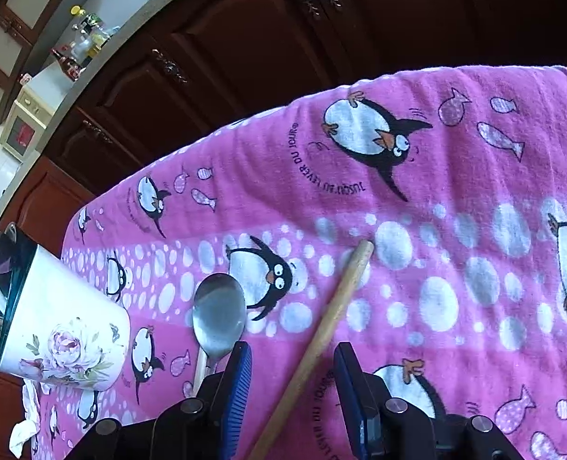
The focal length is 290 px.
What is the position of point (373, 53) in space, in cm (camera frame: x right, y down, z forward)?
(21.4, -44.9, 60.1)

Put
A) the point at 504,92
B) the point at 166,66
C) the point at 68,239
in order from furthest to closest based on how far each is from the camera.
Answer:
the point at 166,66
the point at 68,239
the point at 504,92

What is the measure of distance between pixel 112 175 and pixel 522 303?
128.3cm

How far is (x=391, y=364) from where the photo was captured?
110 mm

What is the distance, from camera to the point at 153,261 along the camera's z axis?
0.806 feet

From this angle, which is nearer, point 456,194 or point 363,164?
point 456,194

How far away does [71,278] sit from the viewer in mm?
193

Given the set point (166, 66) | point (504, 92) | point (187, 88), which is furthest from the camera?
point (187, 88)

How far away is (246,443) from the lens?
118 mm

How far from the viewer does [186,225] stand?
0.221 metres

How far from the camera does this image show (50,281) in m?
0.166

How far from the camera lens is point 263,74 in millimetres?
698

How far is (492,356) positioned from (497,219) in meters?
0.061

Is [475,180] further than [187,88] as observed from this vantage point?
No

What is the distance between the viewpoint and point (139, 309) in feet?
0.751

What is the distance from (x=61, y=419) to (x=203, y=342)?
26.2 cm

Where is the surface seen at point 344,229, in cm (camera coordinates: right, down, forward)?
(3.2, -0.1, 15.2)

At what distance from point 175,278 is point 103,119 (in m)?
0.914

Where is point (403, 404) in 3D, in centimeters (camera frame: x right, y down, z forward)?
(3.6, 5.1, 7.0)

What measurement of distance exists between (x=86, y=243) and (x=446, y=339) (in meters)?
0.405

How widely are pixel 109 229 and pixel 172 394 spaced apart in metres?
0.215

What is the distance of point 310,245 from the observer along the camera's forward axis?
165mm

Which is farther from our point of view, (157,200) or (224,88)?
(224,88)
